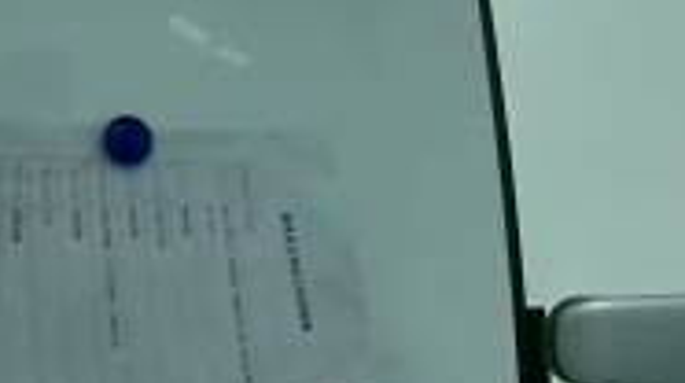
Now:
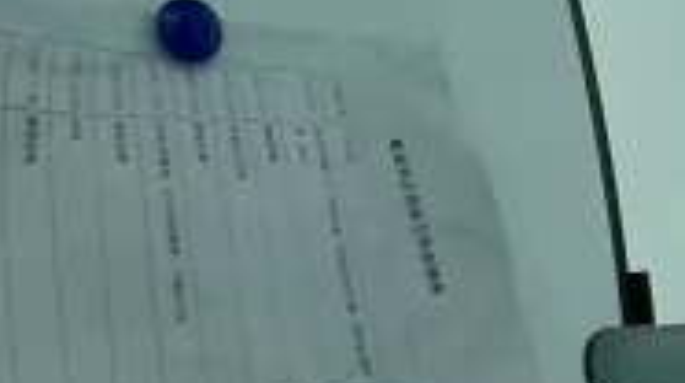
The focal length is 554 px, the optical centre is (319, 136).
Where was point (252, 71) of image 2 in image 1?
[175, 167]
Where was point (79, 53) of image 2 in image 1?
[49, 164]
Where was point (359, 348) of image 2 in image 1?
[244, 367]
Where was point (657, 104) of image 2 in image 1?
[603, 142]
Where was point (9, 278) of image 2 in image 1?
[3, 317]
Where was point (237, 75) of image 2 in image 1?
[163, 171]
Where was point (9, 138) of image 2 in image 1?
[2, 225]
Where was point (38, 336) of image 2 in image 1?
[21, 355]
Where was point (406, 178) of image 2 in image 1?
[298, 241]
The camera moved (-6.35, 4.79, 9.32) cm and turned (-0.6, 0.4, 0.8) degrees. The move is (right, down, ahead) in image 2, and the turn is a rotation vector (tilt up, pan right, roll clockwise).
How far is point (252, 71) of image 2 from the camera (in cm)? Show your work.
Same point in image 1: (175, 167)
Lens distortion: small
With the camera's turn undone = (175, 167) rotated by (0.6, -0.4, -0.8) degrees = (171, 163)
Parallax in y = 163 - 71 = 92 px
Pixels from centre = 163 - 136 = 27 px
Depth = (focal length * move down - pixels from centre * move ahead) / parallax = (554 * 4.79 - 27 * 9.32) / 92 = (2653.66 - 251.64) / 92 = 2402.02 / 92 = 26.1 cm
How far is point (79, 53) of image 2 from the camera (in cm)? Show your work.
Same point in image 1: (49, 164)
Lens distortion: too large to triangulate
Estimated depth ≈ 20.5 cm
